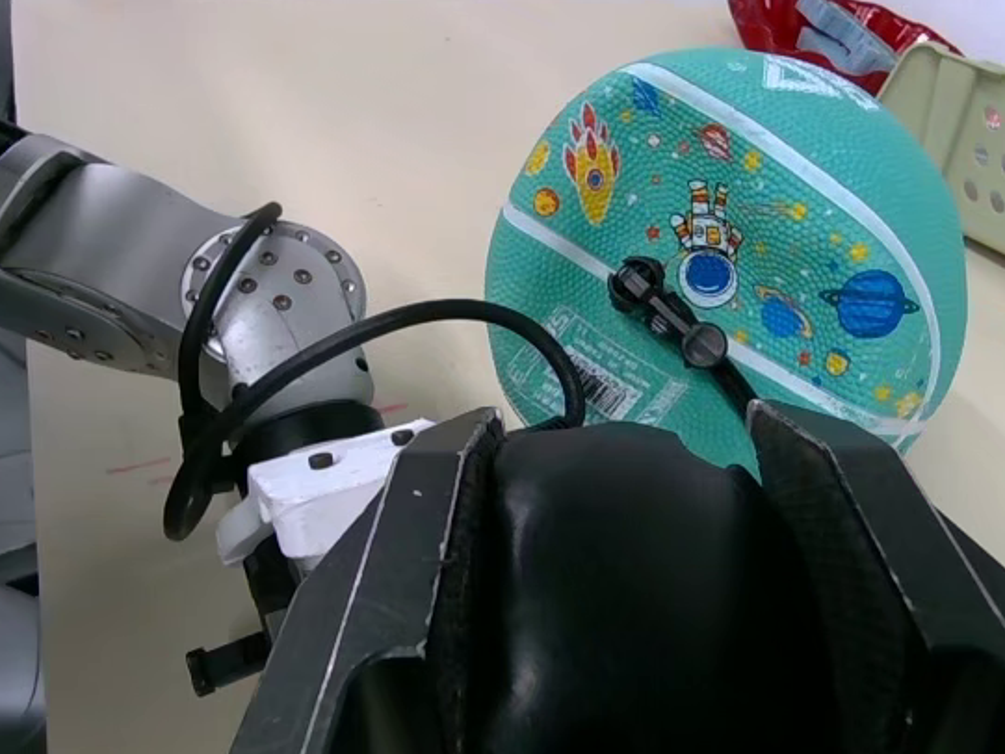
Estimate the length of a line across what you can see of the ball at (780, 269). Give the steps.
Actual span ~ 16.0 cm
Opposite edges: (517, 178), (964, 334)
Span in the image = sqrt((964 - 517)**2 + (334 - 178)**2) = 473 px
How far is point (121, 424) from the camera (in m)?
0.303
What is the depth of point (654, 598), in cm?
7.1
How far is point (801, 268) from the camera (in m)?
0.212
